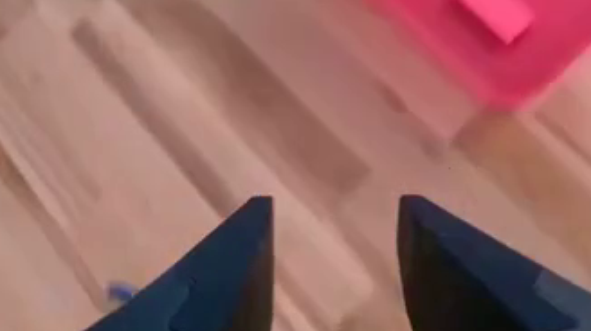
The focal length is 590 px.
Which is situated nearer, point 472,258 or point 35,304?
point 472,258

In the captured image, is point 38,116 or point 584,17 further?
point 38,116

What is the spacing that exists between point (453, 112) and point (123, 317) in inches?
12.26

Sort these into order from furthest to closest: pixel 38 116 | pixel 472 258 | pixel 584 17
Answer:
pixel 38 116, pixel 584 17, pixel 472 258

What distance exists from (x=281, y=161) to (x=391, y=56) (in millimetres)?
95

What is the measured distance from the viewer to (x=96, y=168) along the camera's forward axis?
39.8 cm

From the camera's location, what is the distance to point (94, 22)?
0.42 metres

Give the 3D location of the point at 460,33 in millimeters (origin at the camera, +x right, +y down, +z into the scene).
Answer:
(102, -82, 357)

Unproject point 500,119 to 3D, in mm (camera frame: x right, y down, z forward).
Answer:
(120, -27, 343)

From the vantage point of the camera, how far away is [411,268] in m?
0.10

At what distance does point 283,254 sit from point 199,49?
0.15 meters

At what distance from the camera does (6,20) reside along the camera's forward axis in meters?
0.44

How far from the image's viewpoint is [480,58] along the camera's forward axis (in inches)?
13.84

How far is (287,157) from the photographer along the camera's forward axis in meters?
0.37

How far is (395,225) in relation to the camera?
34.7 cm

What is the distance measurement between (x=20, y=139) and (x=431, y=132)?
0.940 feet

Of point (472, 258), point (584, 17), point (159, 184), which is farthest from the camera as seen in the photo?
point (159, 184)

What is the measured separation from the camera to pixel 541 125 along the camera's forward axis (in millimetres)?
337

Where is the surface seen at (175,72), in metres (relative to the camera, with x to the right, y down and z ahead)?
(-0.082, -0.064, 0.397)

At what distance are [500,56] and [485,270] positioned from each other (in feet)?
0.99

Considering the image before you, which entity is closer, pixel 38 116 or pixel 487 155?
pixel 487 155

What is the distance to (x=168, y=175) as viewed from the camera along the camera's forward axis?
1.263 ft

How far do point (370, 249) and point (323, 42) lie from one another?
135mm
